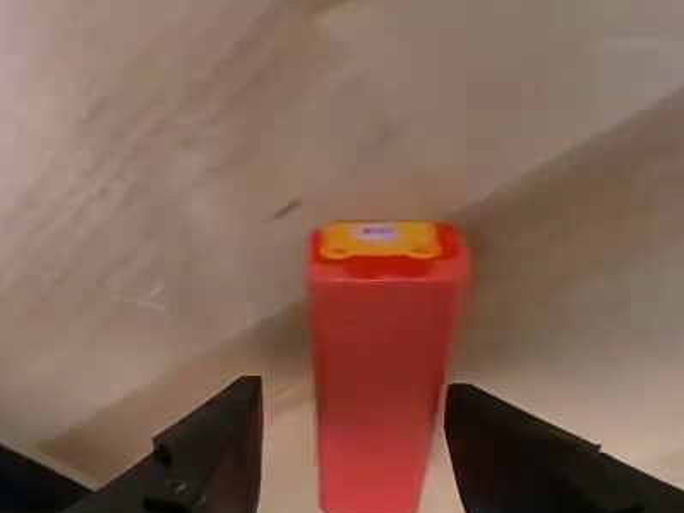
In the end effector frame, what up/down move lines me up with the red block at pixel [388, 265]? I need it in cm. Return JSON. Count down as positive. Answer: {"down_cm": -3.4}
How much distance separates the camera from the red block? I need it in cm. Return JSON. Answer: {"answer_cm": 8.1}
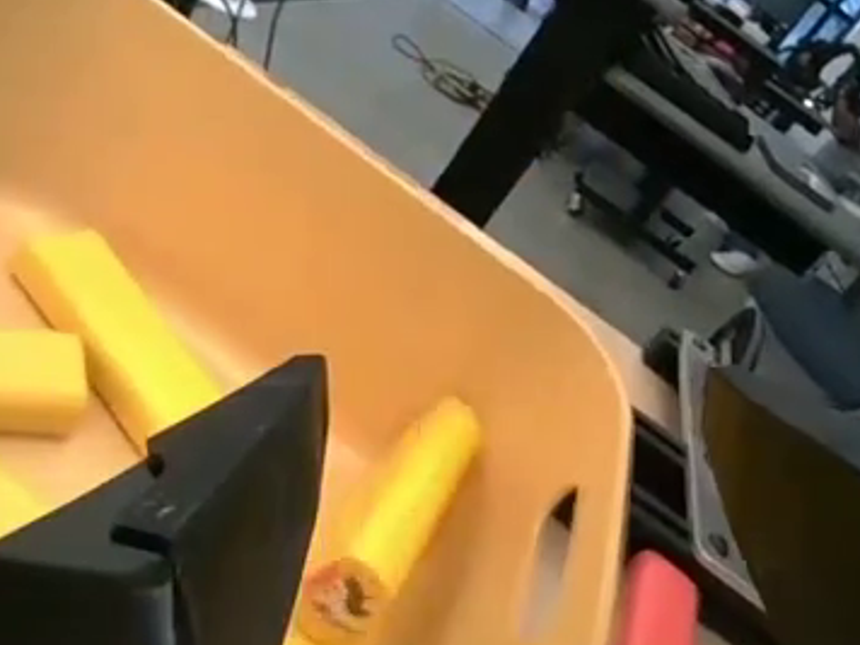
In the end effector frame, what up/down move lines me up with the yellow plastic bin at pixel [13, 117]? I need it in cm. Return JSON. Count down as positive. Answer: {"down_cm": -2.0}
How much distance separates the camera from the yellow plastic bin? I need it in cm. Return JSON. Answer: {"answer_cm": 22.2}
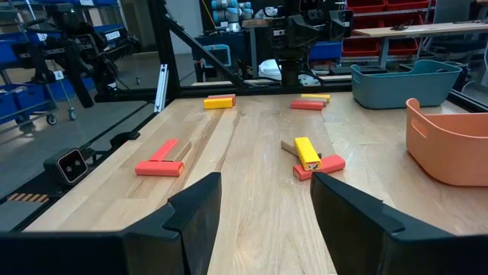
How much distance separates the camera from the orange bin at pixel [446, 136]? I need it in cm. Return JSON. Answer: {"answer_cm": 28.8}
